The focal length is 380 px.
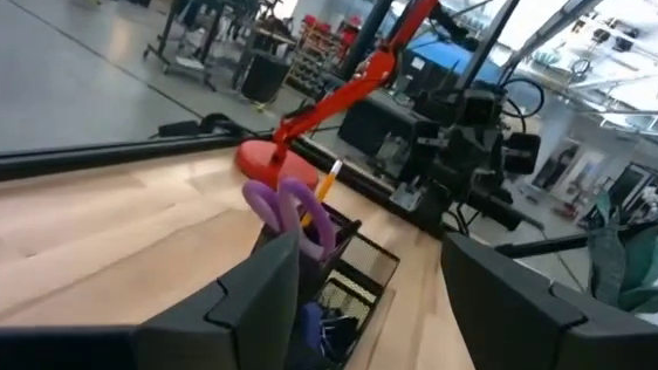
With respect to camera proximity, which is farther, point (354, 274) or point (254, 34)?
point (254, 34)

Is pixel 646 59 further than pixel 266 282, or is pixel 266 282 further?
pixel 646 59

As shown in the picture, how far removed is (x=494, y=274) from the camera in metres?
0.08

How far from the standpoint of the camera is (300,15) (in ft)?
13.63

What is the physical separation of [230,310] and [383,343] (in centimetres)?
42.0

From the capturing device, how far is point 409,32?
489mm

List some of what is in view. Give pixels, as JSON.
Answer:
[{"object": "black mesh desk organizer", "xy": [353, 275]}]

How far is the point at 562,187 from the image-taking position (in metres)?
3.86

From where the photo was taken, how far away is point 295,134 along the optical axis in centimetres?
66.2

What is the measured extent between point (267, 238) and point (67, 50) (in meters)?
4.03

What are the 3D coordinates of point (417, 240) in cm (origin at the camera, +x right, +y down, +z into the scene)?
(18.0, 11.3, 76.9)

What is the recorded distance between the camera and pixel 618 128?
13.006 feet

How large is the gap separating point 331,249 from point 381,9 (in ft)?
3.85

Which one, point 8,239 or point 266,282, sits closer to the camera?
point 266,282

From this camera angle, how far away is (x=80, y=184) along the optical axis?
17.09 inches

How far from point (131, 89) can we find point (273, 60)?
1.39 m

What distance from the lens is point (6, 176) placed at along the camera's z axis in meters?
0.38

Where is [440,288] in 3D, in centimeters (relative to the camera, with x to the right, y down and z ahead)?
(18.5, 17.1, 62.2)
